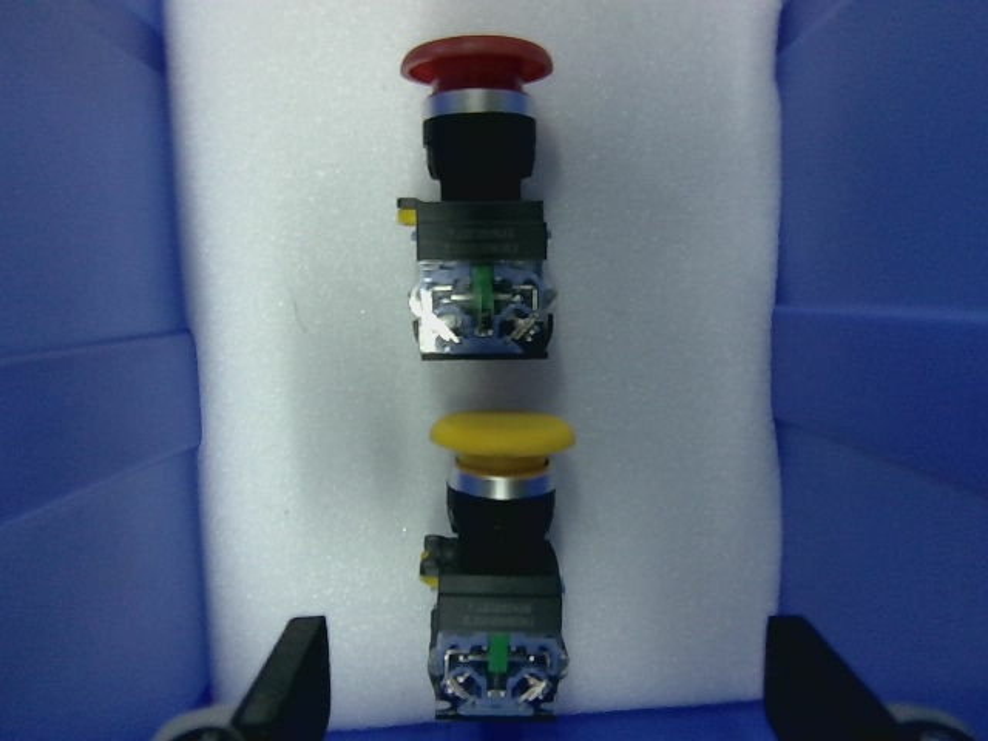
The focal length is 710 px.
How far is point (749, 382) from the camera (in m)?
0.213
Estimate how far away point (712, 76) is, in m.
0.204
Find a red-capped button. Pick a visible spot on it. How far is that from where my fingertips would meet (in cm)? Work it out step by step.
Where the fingertips would meet: pixel (553, 629), depth ≈ 16.0 cm
Red-capped button: pixel (502, 62), depth ≈ 16.8 cm
Ahead = object depth - fingertip depth = 16.8 - 16.0 = 0.8 cm
Right of the fingertips ≈ -1.1 cm
Down from the fingertips ≈ -13.1 cm
Total distance = √(ahead² + right² + down²) = √(0.8² + (-1.1)² + (-13.1)²) = 13.2 cm
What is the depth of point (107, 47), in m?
0.178
